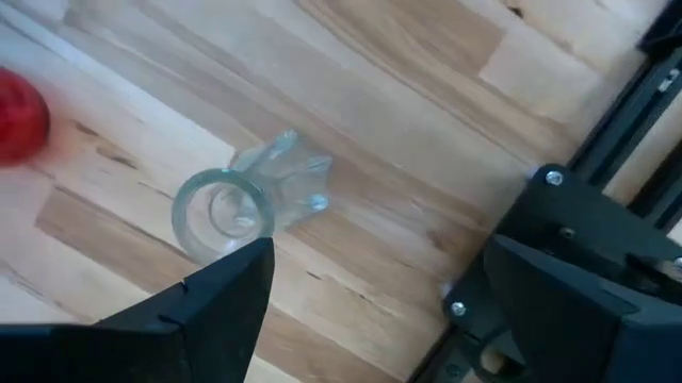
Lining my fingers up with the red vase takes a sideways move of 221mm to the left.
The depth of the red vase is 222mm.
In the wrist camera image, pointing straight at the red vase requires the gripper to move up.
